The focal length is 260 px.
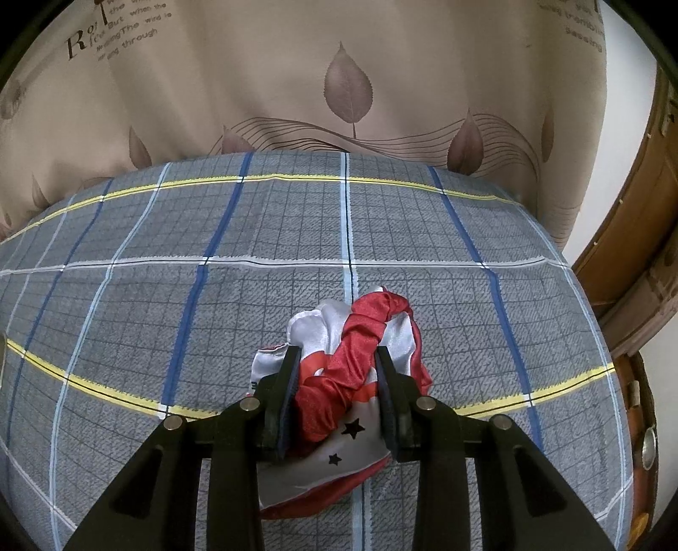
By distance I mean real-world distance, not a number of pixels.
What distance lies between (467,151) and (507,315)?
22.8 cm

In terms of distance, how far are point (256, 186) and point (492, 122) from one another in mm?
286

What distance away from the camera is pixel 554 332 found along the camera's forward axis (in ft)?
0.455

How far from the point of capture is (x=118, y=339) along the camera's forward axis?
127mm

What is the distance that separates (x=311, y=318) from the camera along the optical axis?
0.125 metres

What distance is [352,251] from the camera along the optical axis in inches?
7.28

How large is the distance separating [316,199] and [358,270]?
8.7 cm

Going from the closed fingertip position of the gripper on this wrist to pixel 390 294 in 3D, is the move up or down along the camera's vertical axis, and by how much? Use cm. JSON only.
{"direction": "up", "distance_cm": 3.3}

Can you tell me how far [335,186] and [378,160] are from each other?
7.6 cm

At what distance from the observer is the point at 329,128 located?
0.251 m

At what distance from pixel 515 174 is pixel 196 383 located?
0.415 meters

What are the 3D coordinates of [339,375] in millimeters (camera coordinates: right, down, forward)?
(1, 34, 98)

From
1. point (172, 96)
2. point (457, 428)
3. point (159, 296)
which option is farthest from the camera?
point (172, 96)

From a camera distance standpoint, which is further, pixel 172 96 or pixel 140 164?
pixel 140 164

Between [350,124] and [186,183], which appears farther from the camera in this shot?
[350,124]

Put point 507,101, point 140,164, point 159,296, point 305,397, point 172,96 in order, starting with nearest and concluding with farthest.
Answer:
point 305,397 < point 159,296 < point 172,96 < point 507,101 < point 140,164

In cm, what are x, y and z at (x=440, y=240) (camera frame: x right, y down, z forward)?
(8.2, -3.7, 19.7)

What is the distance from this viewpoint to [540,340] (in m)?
0.136

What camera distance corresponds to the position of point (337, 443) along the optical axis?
0.272 ft

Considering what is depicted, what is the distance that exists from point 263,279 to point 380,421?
0.115 m

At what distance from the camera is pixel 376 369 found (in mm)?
101

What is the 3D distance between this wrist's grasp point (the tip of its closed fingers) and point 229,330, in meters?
0.066

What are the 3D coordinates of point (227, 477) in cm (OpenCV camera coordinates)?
(-2.7, 4.5, 4.6)

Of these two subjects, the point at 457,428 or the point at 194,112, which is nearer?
the point at 457,428

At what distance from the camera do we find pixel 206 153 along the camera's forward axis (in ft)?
0.818

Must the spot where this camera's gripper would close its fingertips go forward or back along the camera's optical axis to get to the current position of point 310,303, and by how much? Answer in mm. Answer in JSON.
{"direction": "forward", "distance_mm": 26}

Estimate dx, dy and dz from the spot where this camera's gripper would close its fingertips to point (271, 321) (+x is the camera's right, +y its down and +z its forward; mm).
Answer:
(-39, -17, 16)
